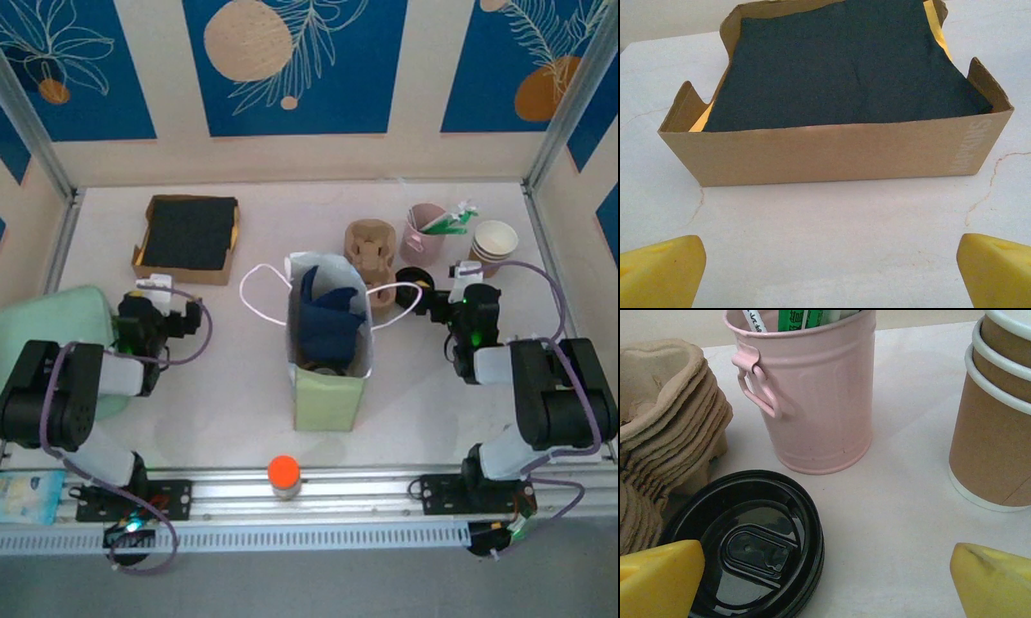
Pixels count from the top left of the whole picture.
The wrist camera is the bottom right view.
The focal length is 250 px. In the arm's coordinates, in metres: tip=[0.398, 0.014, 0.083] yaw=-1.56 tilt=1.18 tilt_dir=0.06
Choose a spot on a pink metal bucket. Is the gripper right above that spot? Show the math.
Pink metal bucket: at (812, 392)
Spot straight below the gripper: (839, 599)
Error right in the picture ≈ -0.008 m
Error up in the picture ≈ 0.094 m
Picture right, in the arm's axes = (cos(yaw), sin(yaw)) = (cos(-1.56), sin(-1.56)) = (0.011, -1.000)
Picture up, in the arm's axes = (-sin(yaw), cos(yaw)) = (1.000, 0.011)
Move = error right · picture right + error up · picture up = -0.008 · (0.011, -1.000) + 0.094 · (1.000, 0.011) = (0.094, 0.009) m
Target = tip + move = (0.398, 0.014) + (0.094, 0.009) = (0.492, 0.023) m
Distance to move = √(0.094² + 0.009²) = 0.094 m
Lined up (within 0.02 m)? 0.094 ≥ 0.02, so no
